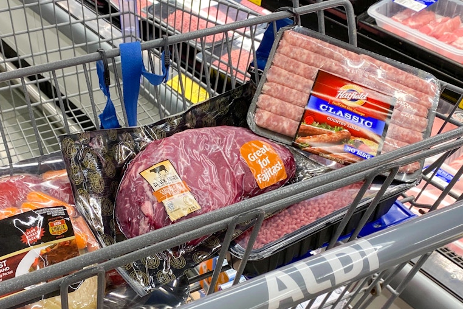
[request] For my depth test, please say which of the beef steak package @ column 175, row 178 and the spot at pixel column 457, row 264 is the farther object. Reply in plain English.
[reply] the spot at pixel column 457, row 264
[request] Compute the norm of the vector from the beef steak package @ column 175, row 178 to the black plastic meat tray @ column 310, row 236. Reply in plain English.
[reply] Roughly 7.4 inches.
[request] Determine whether the spot at pixel column 461, row 213 is positioned farther from the camera than the spot at pixel column 341, row 75. Yes or no?
[reply] no
[request] How far away from the viewer does the black plastic meat tray @ column 310, row 236 sit? Reply in plain English.
[reply] Looks like 37.4 inches.
[request] need distance the spot at pixel column 341, row 75 to the spot at pixel column 237, row 247
Reply in plain English.
[reply] Estimated: 11.4 inches.
[request] How far does the spot at pixel column 237, row 247 lie from the point of view of this shot? Reply in plain English.
[reply] Estimated at 36.5 inches.
[request] I'm wondering how far the spot at pixel column 457, row 264 is from the spot at pixel column 461, row 213. Reply in plain English.
[reply] They're about 19.3 inches apart.
